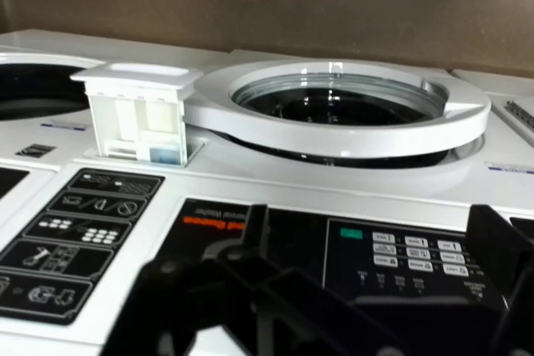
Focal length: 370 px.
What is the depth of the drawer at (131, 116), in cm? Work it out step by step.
Physical size ≈ 12.8 cm
Endpoints: (126, 157), (139, 63)
Size in pixels = √((139 - 126)² + (157 - 63)²) = 95 px
Distance = focal length · physical size / size in pixels = 370 · 12.8 / 95 = 49.9 cm
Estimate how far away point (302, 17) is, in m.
1.108
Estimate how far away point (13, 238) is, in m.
0.367
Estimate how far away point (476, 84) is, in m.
0.987
